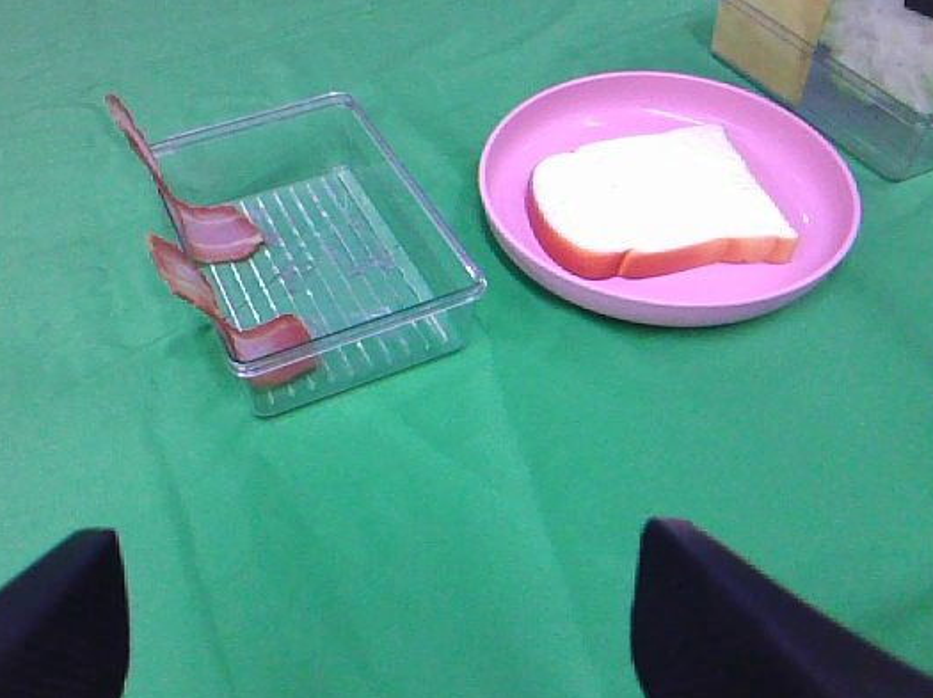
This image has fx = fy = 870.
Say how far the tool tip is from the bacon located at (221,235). 432 millimeters in a straight line.
